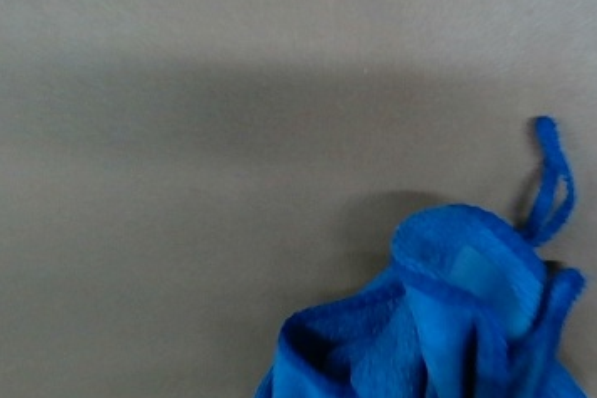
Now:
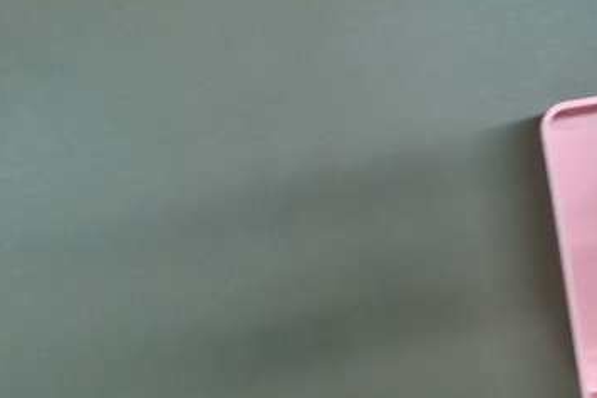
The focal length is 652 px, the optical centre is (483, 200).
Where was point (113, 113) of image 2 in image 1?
out of view
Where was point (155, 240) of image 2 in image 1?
[83, 195]
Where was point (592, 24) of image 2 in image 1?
out of view
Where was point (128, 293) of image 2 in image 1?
out of view
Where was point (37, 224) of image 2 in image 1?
out of view
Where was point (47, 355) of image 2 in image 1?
out of view
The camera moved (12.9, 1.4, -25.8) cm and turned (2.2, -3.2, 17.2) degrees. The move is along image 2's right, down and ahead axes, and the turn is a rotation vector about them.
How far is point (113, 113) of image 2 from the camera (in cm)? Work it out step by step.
In image 1: out of view, so can't triangulate
Depth: about 45.8 cm
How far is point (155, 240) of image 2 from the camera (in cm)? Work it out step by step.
In image 1: (83, 195)
Lens distortion: small
With the camera's turn undone = (83, 195) rotated by (-2.2, 3.2, -17.2) degrees = (149, 329)
Disparity in y = 329 - 240 = 89 px
Pixels from centre = 329 - 200 = 129 px
Depth = (focal length * move down - pixels from centre * move ahead) / disparity = (652 * 1.4 - 129 * (-25.8)) / 89 = (912.8 - (-3328.2)) / 89 = 4241 / 89 = 47.7 cm
